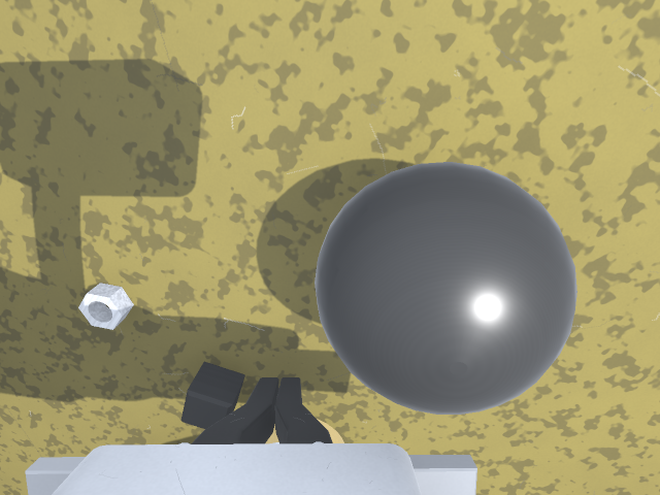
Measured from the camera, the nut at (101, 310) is 15.9 cm away.
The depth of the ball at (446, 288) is 7.2 cm.
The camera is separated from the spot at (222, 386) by 15.9 cm.
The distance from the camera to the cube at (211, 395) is 15.4 cm.
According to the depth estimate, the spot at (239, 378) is 16.6 cm from the camera.
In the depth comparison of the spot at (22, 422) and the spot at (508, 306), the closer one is the spot at (508, 306).
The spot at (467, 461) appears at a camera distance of 9.9 cm.
